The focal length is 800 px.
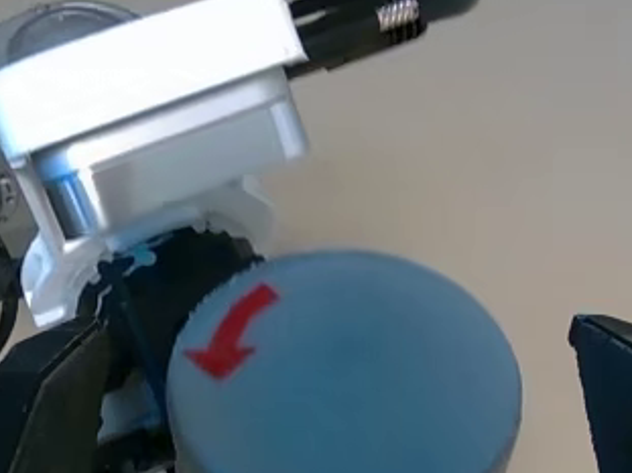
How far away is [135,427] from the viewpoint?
0.169m

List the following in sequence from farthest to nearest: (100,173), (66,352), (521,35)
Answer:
(521,35), (100,173), (66,352)

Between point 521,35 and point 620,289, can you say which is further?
point 521,35

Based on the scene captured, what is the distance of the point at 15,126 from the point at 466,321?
3.04 inches

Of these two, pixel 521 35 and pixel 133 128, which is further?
pixel 521 35

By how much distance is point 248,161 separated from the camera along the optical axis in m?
0.149

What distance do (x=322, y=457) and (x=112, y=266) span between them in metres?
0.088

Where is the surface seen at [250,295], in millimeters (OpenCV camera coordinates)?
(-11, 10, 133)

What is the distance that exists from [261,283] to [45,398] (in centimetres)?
5.1

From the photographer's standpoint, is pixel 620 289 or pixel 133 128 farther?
pixel 620 289

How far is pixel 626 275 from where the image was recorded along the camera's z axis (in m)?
0.407

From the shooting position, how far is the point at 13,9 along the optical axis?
1.947 ft

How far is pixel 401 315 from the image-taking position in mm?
130

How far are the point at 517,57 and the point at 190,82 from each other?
46.8 cm

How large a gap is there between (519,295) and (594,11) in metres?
0.311

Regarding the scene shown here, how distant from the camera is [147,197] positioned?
0.144 metres

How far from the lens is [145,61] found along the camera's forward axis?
0.128 meters

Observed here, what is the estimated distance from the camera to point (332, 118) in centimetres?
50.4

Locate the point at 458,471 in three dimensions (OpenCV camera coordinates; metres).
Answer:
(0.019, 0.033, 0.110)

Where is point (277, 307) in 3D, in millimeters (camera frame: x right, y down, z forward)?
(-7, 12, 131)

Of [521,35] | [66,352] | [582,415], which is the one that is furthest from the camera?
[521,35]

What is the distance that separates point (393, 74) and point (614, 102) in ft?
0.463

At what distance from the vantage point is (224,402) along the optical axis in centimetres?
11.7
